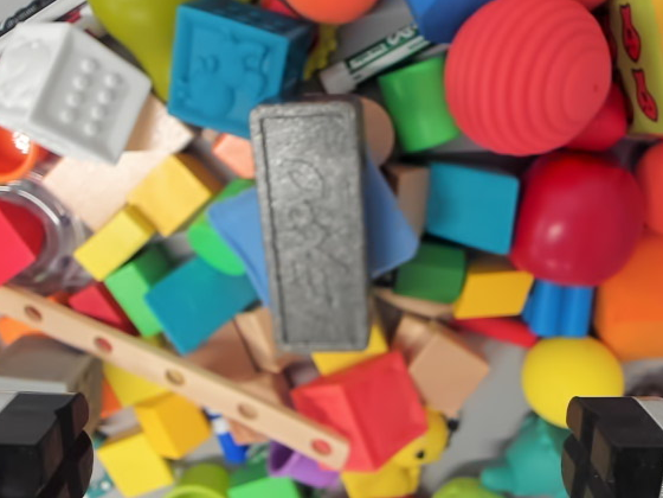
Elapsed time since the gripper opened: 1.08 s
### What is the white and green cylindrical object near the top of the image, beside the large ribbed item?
A marker pen

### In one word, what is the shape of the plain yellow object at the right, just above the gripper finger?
Round

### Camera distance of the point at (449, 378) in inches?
~15.0 inches

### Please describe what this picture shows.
The picture shows a cluttered pile of colourful toy blocks, balls and other small objects viewed from above, with dark gripper fingers visible at the lower corners.

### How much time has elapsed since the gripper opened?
1.08 s

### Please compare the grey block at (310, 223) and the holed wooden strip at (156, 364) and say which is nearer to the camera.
the grey block

